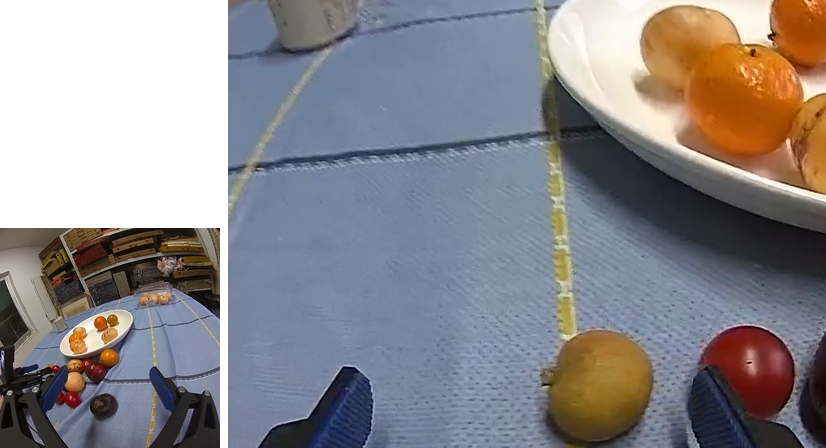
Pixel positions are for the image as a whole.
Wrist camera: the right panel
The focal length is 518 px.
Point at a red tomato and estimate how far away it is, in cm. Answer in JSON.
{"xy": [750, 366], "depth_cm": 11.8}
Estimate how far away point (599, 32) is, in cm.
25.5
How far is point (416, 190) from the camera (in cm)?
21.2
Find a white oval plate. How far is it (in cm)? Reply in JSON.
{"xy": [739, 178], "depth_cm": 14.4}
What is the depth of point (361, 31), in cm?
35.5
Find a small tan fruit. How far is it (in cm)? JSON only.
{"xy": [599, 396], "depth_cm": 12.0}
